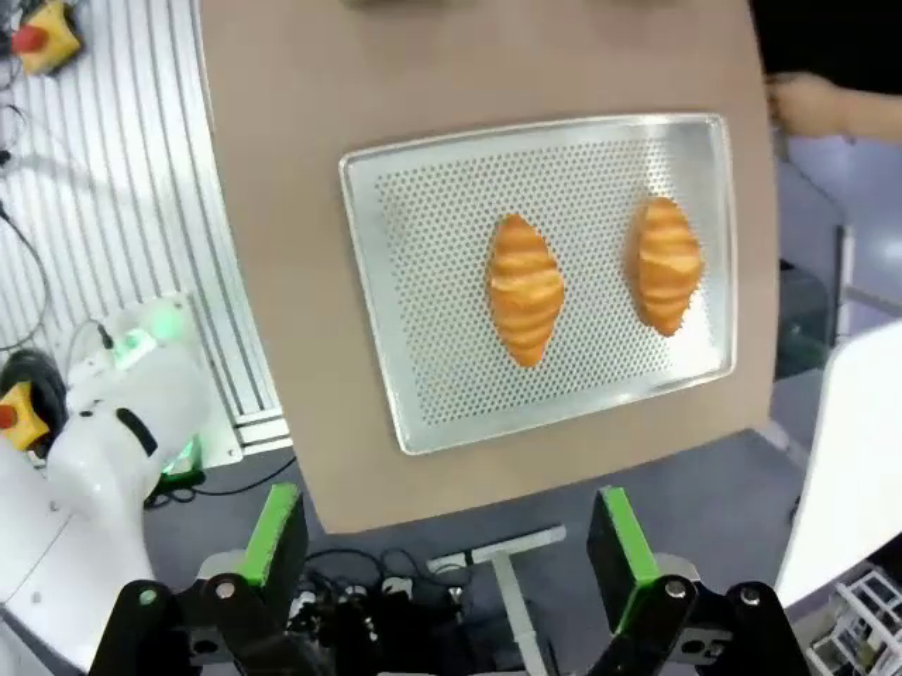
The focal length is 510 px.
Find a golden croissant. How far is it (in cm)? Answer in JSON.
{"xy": [524, 278], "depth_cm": 45.1}
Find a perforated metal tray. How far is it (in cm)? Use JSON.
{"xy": [427, 200], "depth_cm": 45.9}
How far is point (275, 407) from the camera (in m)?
0.650
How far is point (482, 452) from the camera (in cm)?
55.4
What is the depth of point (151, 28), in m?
0.463
